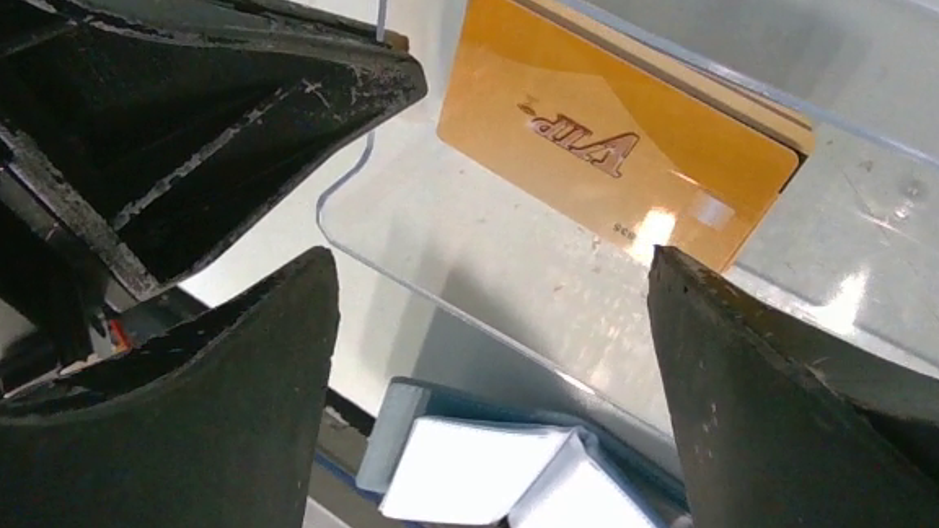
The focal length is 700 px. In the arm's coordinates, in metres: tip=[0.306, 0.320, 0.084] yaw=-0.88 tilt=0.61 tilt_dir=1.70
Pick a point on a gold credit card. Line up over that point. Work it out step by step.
Gold credit card: pixel (607, 127)
Spot straight below the gripper: (590, 154)
Error right in the picture ≈ 0.004 m
Error up in the picture ≈ 0.010 m
Picture right, in the arm's axes = (cos(yaw), sin(yaw)) = (cos(-0.88), sin(-0.88)) = (0.637, -0.771)
Picture up, in the arm's axes = (-sin(yaw), cos(yaw)) = (0.771, 0.637)
Move = error right · picture right + error up · picture up = 0.004 · (0.637, -0.771) + 0.010 · (0.771, 0.637) = (0.010, 0.003) m
Goal = tip + move = (0.306, 0.320) + (0.010, 0.003) = (0.316, 0.323) m
Distance to move = √(0.010² + 0.003²) = 0.010 m
Already lined up (within 0.02 m)? 0.010 < 0.02, so yes
